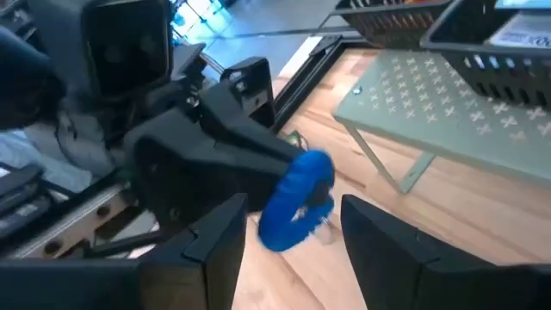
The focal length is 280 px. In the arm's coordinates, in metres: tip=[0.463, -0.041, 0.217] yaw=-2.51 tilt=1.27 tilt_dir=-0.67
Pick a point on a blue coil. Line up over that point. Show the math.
Blue coil: at (296, 200)
Where the gripper would land: (300, 204)
Gap right in the picture ≈ -0.001 m
Gap up in the picture ≈ 0.001 m
Picture right, in the arm's axes = (cos(yaw), sin(yaw)) = (cos(-2.51), sin(-2.51)) = (-0.807, -0.590)
Picture up, in the arm's axes = (-sin(yaw), cos(yaw)) = (0.590, -0.807)
Move = gap right * picture right + gap up * picture up = -0.001 * (-0.807, -0.590) + 0.001 * (0.590, -0.807) = (0.001, 0.000) m
Target = tip + move = (0.463, -0.041) + (0.001, 0.000) = (0.464, -0.041) m
Length of the move = sqrt(0.001^2 + 0.000^2) = 0.001 m
Already lined up (within 0.02 m)? 0.001 < 0.02, so yes
